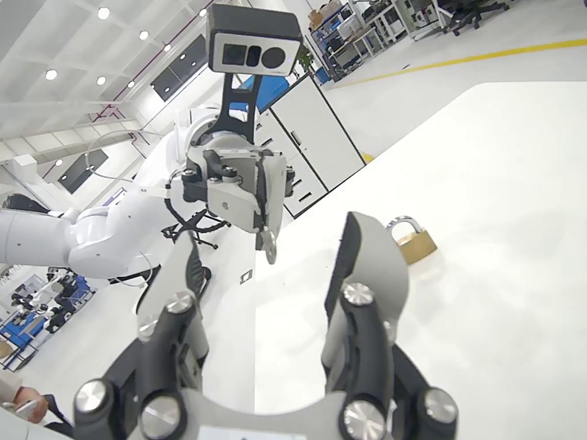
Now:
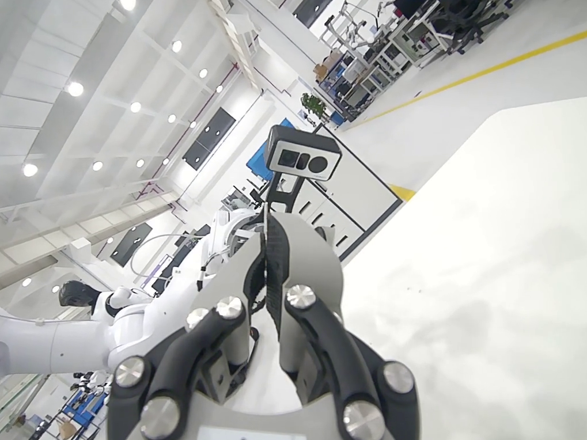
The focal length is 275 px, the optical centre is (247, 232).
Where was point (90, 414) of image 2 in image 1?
[28, 337]
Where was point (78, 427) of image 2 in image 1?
[14, 347]
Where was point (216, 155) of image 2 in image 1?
[188, 89]
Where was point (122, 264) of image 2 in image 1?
[71, 191]
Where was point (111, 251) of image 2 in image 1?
[59, 174]
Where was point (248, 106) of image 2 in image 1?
hidden
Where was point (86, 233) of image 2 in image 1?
[32, 150]
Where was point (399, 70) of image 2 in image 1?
[393, 38]
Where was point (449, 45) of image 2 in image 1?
[447, 24]
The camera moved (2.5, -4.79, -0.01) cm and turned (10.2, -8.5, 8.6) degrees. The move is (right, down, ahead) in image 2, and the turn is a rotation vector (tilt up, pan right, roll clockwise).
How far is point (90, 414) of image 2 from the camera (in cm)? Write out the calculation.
Same point in image 1: (28, 337)
Lens distortion: too large to triangulate
Depth ≈ 453.6 cm
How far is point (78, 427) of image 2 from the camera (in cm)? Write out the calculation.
Same point in image 1: (14, 347)
Lens distortion: too large to triangulate
Depth ≈ 437.5 cm
